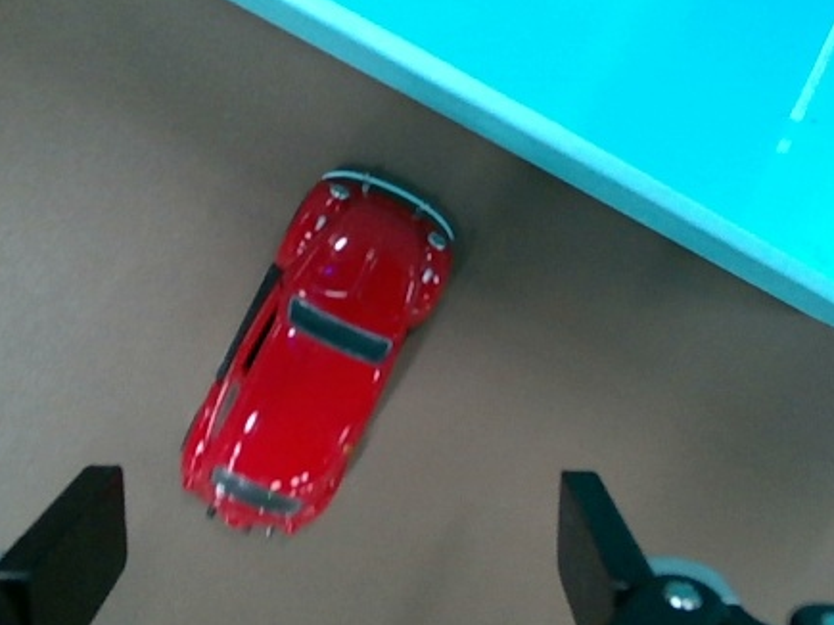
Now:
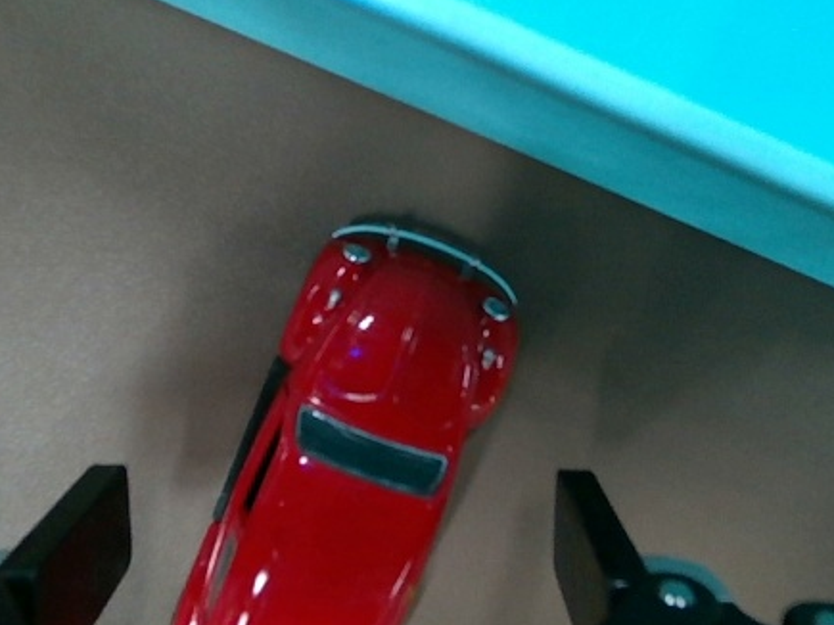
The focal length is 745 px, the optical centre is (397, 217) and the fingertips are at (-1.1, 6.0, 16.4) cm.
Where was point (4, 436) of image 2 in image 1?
[62, 306]
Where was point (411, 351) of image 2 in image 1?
[372, 267]
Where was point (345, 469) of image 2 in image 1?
[320, 340]
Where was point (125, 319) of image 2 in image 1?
[159, 226]
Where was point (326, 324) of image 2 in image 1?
[313, 242]
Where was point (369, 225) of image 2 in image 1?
[349, 171]
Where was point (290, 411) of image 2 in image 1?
[283, 300]
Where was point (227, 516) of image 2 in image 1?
[230, 372]
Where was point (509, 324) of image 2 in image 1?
[445, 253]
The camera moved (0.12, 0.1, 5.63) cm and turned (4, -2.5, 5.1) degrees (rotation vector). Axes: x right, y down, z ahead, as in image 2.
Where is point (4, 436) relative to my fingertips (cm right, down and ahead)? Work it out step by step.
Same point in image 1: (62, 306)
Lens distortion: small
Without the rotation = (62, 306) rotated by (-4, 2.5, -5.1) degrees = (108, 385)
Shift in x = 108 - 4 = 104 px
Pixels from centre = 108 - 397 = -289 px
Depth = (focal length × move right - pixels from centre × move ahead) / shift = (745 × 0.12 - (-289) × 5.63) / 104 = (89.4 - (-1627.07)) / 104 = 1716.47 / 104 = 16.5 cm
Right of the camera = (x - centre x) × depth / focal length = (4 - 397) × 16.5 / 745 = -8.7 cm
Down from the camera = (y - centre y) × depth / focal length = (436 - 217) × 16.5 / 745 = 4.9 cm
From the fingertips = (right, down, depth) - fingertips = (-8.7, 4.9, 16.5) - (-1.1, 6.0, 16.4) = (-7.6, -1.1, 0.1) cm
Between the fingers? no
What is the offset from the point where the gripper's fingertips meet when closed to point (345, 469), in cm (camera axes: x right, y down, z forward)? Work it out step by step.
Same point in image 1: (320, 340)
Lens distortion: small
Without the rotation = (320, 340) rotated by (-4, 2.5, -5.1) degrees = (366, 399)
Shift in y = 399 - 469 = -70 px
Pixels from centre = 399 - 217 = 182 px
Depth = (focal length × move down - pixels from centre × move ahead) / shift = (745 × 0.1 - 182 × 5.63) / (-70) = (74.5 - 1024.66) / (-70) = -950.16 / (-70) = 13.6 cm
Right of the camera = (x - centre x) × depth / focal length = (345 - 397) × 13.6 / 745 = -0.9 cm
Down from the camera = (y - centre y) × depth / focal length = (469 - 217) × 13.6 / 745 = 4.6 cm
From the fingertips = (right, down, depth) - fingertips = (-0.9, 4.6, 13.6) - (-1.1, 6.0, 16.4) = (0.2, -1.4, -2.8) cm
Between the fingers? maybe
